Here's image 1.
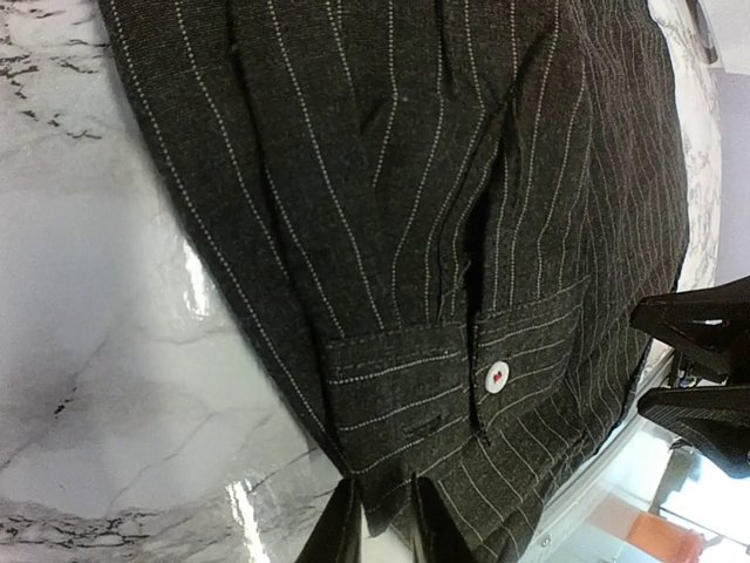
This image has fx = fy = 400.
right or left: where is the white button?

right

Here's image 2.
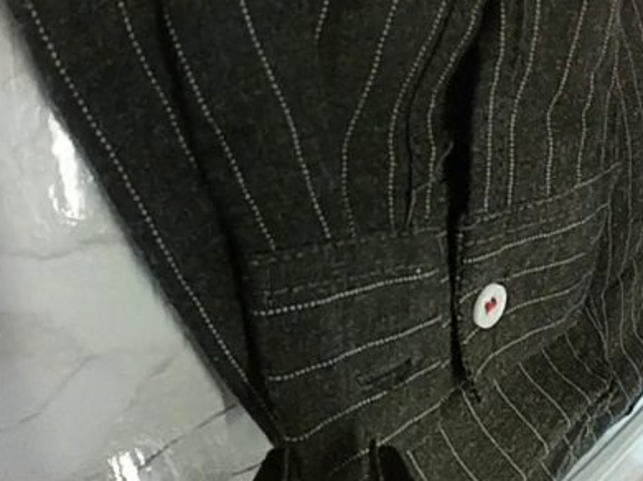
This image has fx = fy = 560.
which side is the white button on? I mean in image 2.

right

